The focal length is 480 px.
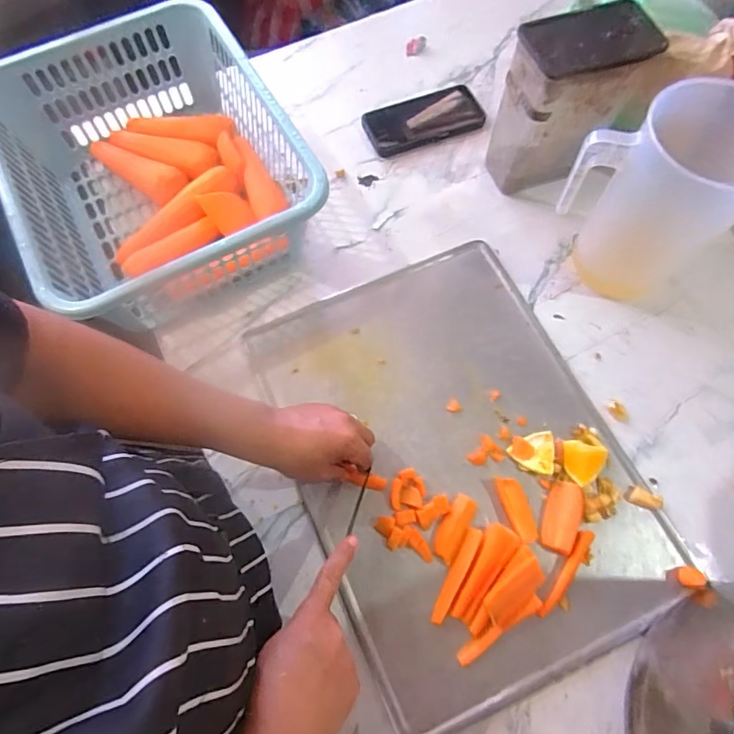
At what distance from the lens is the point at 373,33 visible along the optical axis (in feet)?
2.605

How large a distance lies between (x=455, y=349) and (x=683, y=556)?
30.4 cm

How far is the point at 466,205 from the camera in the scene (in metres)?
0.655

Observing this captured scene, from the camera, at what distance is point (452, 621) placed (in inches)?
17.83

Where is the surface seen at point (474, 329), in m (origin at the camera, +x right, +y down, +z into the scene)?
(0.128, -0.044, 0.581)

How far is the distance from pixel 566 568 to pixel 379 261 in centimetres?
40.5

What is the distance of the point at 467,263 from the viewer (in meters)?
0.614

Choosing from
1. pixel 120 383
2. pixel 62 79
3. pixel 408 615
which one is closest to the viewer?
pixel 120 383

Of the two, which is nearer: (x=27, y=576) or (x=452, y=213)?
(x=27, y=576)

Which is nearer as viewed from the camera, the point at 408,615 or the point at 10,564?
the point at 10,564

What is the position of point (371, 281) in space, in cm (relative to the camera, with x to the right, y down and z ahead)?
(0.5, -10.7, 60.9)

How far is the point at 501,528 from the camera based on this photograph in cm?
47.7

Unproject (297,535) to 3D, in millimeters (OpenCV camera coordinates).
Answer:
(-72, 174, 496)

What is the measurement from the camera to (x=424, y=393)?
557 millimetres

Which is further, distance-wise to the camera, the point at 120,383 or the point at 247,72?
the point at 247,72

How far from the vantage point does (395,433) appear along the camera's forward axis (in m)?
0.539

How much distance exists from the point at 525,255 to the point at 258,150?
381 mm

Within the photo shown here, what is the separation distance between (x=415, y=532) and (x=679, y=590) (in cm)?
25.1

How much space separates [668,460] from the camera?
514 mm

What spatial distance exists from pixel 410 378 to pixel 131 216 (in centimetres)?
43.6

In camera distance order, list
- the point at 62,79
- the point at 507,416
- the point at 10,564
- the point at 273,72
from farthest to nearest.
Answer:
the point at 273,72 → the point at 62,79 → the point at 507,416 → the point at 10,564

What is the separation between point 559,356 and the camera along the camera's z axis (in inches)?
22.05

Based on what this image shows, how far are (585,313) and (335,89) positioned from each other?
0.497 m
